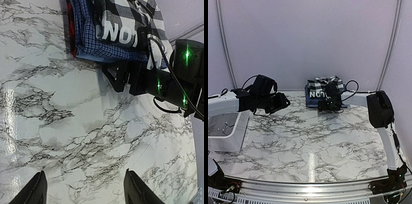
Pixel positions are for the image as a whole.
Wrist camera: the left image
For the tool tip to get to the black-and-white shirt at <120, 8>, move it 7.4 centimetres right, 12.3 centimetres up and 29.3 centimetres forward.
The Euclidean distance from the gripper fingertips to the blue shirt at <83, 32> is 26.3 centimetres.
